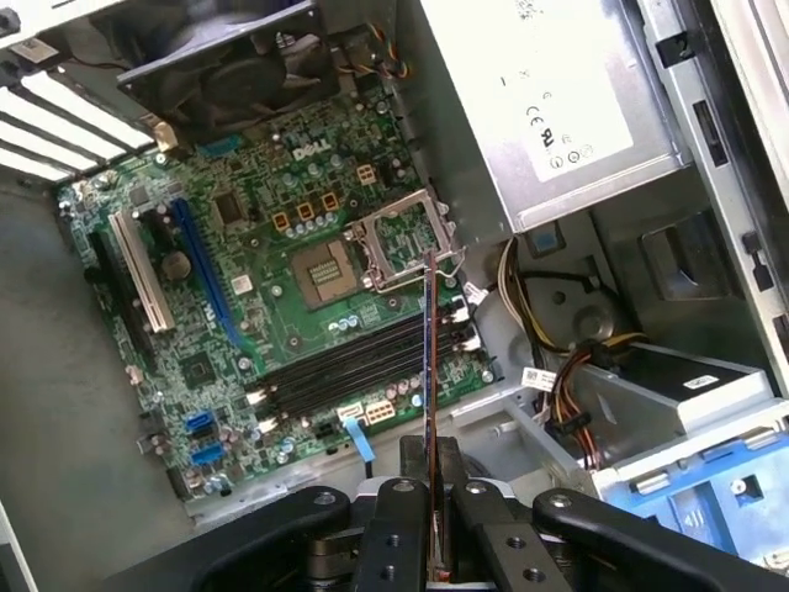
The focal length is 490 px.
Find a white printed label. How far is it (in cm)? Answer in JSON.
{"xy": [571, 116], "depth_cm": 20.2}
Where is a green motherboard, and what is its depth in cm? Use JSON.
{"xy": [261, 338], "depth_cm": 34.7}
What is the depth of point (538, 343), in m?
0.347
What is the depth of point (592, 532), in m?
0.095
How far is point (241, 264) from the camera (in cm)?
34.6
